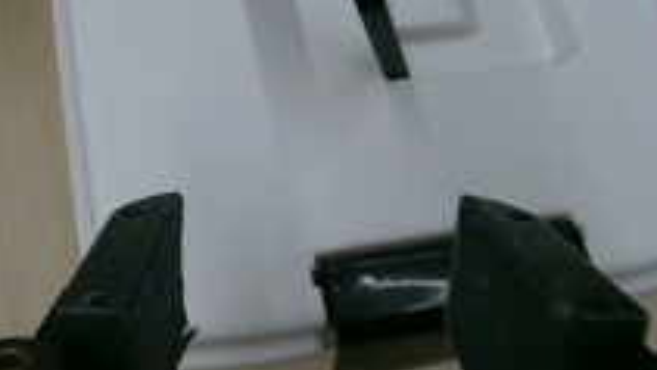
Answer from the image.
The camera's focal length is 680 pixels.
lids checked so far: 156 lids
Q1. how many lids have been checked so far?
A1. 156 lids

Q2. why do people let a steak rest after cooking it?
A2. resting helps the meat keep more of its juices when you cut into it.

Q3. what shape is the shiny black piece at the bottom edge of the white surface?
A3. roughly rectangular

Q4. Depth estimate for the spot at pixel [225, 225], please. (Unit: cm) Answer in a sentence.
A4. The spot at pixel [225, 225] sits 16.6 centimetres from the camera.

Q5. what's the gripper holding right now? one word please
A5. nothing

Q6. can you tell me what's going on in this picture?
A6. two dark gripper fingers are spread apart over a smooth white surface that looks like a plastic lid. there's a shiny black clip-like piece at its lower edge and a dark strip near the top. a light tan surface shows around the edges.

